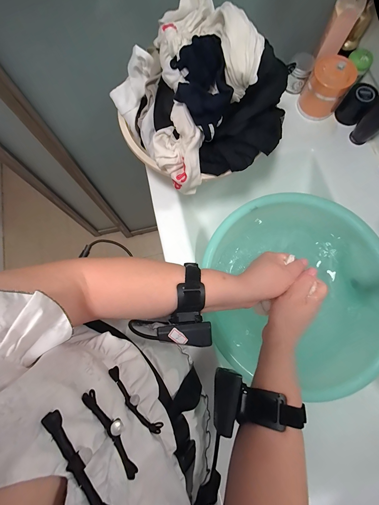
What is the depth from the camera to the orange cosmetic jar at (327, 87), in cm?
51.2
